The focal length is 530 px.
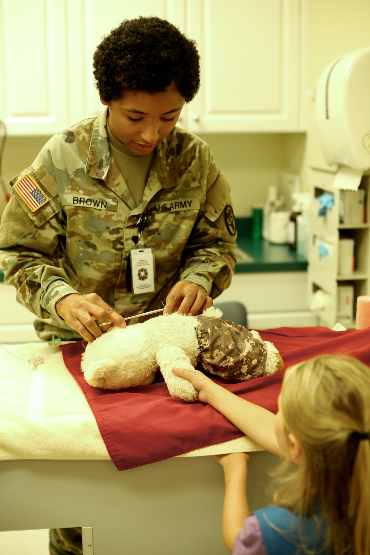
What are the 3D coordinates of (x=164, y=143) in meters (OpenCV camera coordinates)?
(-0.05, -0.33, 1.31)

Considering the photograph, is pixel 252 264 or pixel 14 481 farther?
pixel 252 264

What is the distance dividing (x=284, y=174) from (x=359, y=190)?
871 mm

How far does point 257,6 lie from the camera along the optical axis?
227 cm

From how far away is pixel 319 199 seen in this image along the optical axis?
6.91 ft

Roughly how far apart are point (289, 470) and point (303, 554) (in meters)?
0.23

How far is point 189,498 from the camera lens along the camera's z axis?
0.94m

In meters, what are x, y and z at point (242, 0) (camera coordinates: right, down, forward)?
(0.24, -1.18, 2.25)

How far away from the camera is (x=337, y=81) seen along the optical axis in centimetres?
173

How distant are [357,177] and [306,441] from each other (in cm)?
135

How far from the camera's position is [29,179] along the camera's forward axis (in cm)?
121

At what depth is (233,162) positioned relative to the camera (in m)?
2.82

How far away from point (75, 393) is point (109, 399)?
0.29 ft

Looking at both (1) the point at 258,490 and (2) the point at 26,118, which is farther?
(2) the point at 26,118

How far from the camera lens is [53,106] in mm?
2293

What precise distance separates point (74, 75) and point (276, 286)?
127cm

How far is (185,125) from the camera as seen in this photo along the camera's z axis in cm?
237

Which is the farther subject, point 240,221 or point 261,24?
point 240,221

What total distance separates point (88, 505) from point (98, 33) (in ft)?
6.36

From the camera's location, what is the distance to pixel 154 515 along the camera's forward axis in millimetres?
938

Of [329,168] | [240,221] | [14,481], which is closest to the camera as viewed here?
[14,481]

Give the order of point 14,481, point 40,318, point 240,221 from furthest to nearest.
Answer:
point 240,221 > point 40,318 > point 14,481

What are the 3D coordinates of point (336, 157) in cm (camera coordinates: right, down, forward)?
(53, -42, 187)
